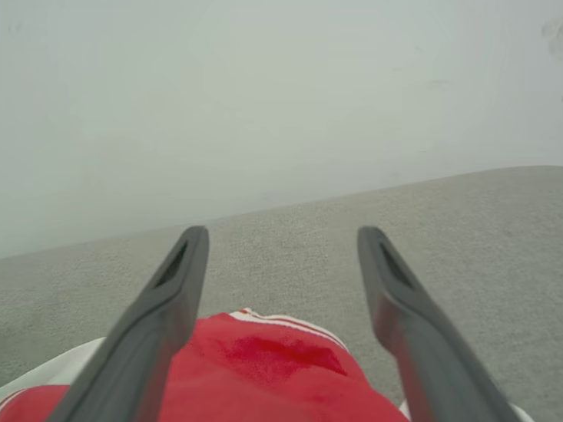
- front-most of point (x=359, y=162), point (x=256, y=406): point (x=256, y=406)
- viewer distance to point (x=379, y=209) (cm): 38.4
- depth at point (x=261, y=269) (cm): 31.7
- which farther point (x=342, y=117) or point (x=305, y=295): point (x=342, y=117)
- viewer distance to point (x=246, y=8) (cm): 48.9
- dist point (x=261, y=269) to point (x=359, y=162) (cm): 32.6
